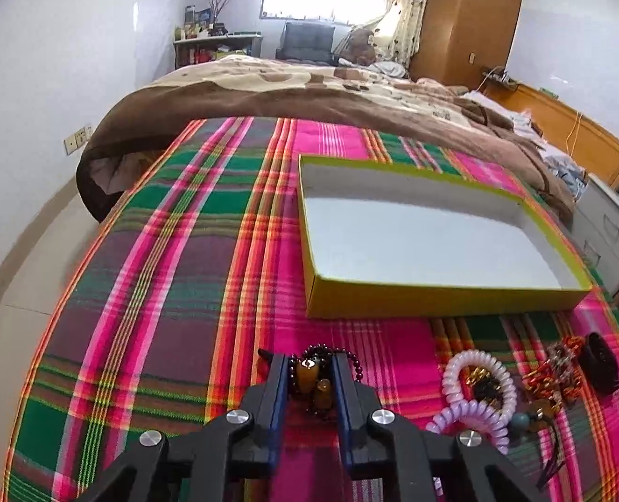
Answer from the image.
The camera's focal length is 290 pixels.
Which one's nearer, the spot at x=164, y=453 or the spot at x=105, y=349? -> the spot at x=164, y=453
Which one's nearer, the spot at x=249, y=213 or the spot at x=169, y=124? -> the spot at x=249, y=213
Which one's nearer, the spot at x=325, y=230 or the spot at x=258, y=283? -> the spot at x=258, y=283
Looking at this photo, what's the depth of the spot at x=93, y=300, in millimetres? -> roughly 143 millimeters
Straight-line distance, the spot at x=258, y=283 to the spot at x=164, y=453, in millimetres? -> roughly 123 millimeters
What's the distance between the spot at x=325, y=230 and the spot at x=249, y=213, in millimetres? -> roughly 62 millimeters
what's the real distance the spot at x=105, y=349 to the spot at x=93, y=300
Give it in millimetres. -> roughly 39 millimeters
